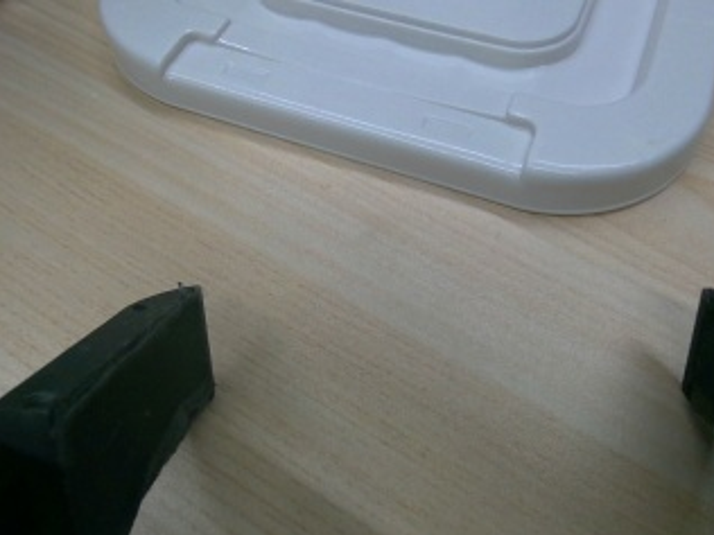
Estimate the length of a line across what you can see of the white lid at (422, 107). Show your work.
True size ≈ 13.2 cm
Edge pixels: (179, 107), (710, 107)
Size in pixels = 710 − 179 = 531 px
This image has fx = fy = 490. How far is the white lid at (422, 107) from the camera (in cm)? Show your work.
Distance = focal length × true size / size in pixels = 490 × 13.2 / 531 = 12.2 cm
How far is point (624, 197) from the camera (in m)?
0.112
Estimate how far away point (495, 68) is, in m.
0.129
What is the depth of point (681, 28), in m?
0.127
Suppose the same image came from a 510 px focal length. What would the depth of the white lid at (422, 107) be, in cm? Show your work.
Distance = focal length × true size / size in pixels = 510 × 13.2 / 531 = 12.7 cm
